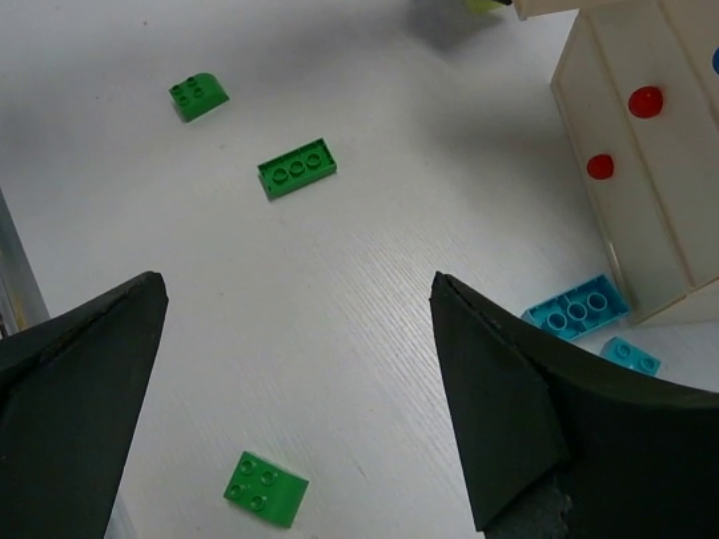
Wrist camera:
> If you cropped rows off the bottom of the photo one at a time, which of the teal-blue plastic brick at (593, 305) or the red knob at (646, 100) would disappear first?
the teal-blue plastic brick
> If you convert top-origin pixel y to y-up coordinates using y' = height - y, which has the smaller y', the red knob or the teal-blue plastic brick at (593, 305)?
the teal-blue plastic brick
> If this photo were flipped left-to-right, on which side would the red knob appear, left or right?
left
